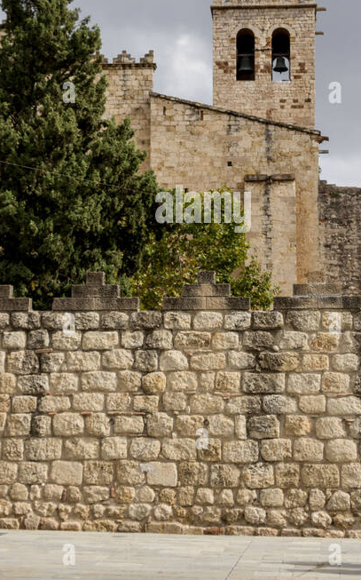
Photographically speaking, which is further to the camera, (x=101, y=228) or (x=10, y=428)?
(x=101, y=228)

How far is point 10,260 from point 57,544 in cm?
879

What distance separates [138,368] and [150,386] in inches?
10.5

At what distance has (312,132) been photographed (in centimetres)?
2773

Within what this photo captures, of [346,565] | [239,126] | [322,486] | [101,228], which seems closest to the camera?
[346,565]

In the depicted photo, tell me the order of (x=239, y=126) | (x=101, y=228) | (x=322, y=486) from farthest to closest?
(x=239, y=126) > (x=101, y=228) > (x=322, y=486)

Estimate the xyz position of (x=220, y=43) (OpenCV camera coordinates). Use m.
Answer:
(1.56, -9.65, 35.43)

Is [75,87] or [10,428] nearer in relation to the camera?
[10,428]

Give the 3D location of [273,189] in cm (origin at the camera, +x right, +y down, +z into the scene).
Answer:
(278, -300, 2716)

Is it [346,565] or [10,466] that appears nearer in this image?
[346,565]

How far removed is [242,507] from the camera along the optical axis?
10.9m

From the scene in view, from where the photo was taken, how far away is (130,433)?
11.2 meters

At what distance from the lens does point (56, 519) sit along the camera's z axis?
36.9 ft

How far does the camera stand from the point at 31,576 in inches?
316

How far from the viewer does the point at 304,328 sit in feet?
36.0

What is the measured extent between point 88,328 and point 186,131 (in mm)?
18130

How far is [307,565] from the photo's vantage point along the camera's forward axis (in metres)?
8.81

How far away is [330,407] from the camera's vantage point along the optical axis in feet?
35.6

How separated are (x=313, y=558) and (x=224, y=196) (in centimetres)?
1837

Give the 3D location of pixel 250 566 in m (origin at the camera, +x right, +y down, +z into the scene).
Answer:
(0.66, 2.58, 8.69)

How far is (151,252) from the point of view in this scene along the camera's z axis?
2246 cm

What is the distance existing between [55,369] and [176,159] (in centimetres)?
1794

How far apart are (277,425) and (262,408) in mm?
257
